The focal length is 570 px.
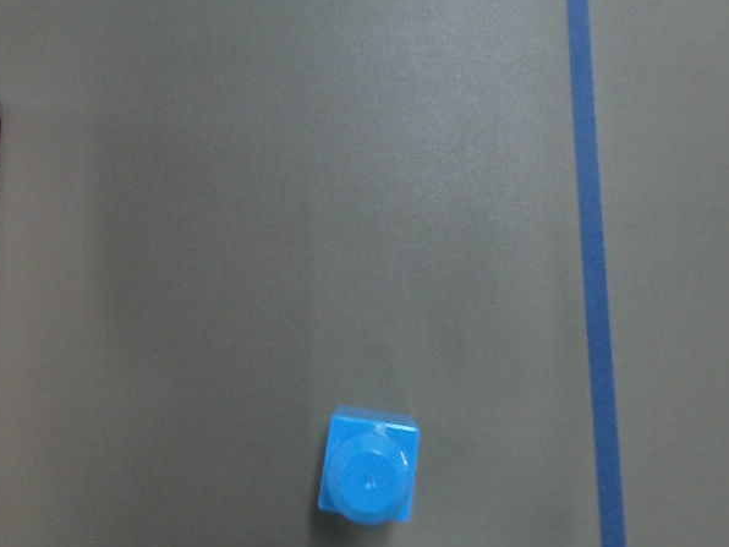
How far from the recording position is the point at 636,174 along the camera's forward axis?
24.3 cm

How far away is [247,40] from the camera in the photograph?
254 millimetres

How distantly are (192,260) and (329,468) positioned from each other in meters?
0.109

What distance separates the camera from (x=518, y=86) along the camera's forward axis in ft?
0.817

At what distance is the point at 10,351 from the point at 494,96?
0.232m

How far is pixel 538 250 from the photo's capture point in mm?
239

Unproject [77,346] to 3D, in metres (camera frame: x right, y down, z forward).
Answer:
(-0.118, 0.030, 0.235)

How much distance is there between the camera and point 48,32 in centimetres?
25.5

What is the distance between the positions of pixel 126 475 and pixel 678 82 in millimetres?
288

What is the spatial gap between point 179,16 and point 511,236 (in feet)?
0.585

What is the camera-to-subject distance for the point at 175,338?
0.771 feet

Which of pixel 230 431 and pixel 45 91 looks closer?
pixel 230 431

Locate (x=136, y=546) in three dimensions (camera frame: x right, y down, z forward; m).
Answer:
(-0.089, 0.107, 0.223)

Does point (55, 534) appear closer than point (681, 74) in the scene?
Yes

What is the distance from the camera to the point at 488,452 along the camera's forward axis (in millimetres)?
227

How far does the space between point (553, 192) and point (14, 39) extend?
249 millimetres

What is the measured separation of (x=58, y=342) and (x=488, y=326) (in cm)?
17.8

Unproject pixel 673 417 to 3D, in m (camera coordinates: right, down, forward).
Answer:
(0.126, 0.059, 0.228)

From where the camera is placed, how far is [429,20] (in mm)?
254

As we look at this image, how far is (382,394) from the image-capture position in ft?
0.757
